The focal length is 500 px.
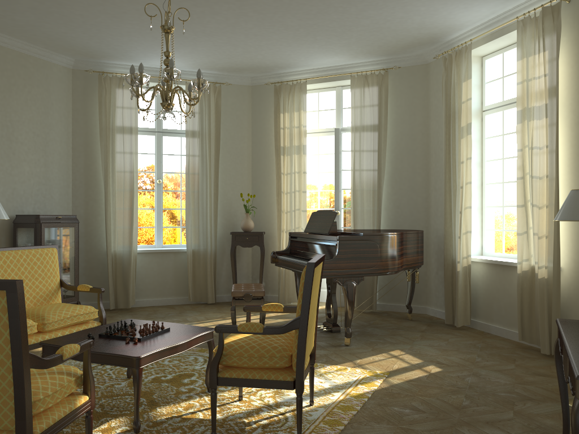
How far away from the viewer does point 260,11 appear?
5479mm

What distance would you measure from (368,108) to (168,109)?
3.86 meters

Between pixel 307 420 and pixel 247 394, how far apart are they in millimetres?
655

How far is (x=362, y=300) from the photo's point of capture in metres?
7.15

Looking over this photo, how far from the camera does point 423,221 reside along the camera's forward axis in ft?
23.0

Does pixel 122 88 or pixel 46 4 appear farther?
pixel 122 88

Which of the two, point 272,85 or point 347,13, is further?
point 272,85

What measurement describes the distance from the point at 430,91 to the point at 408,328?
3240mm

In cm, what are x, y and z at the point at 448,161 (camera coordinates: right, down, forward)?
(199, -70, 628)

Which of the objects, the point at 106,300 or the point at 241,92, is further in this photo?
the point at 241,92

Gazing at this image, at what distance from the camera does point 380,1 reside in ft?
17.1

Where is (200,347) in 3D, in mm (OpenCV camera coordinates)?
(-916, 1346, 5155)

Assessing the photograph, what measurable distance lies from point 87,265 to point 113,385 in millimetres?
3687

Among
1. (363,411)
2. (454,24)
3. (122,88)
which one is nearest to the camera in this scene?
(363,411)

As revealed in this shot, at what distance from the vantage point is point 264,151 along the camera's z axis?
317 inches

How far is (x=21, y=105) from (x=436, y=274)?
19.4ft

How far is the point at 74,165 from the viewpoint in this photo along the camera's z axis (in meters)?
7.25

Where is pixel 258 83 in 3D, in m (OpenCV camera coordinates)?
(-0.51, -2.15, 8.10)

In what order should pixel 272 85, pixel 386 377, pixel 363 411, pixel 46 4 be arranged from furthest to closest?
pixel 272 85
pixel 46 4
pixel 386 377
pixel 363 411

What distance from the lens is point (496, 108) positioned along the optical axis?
6228 millimetres

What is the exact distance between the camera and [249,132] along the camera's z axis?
8.16m

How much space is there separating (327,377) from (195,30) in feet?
14.0

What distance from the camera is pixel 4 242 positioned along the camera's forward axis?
6.29m
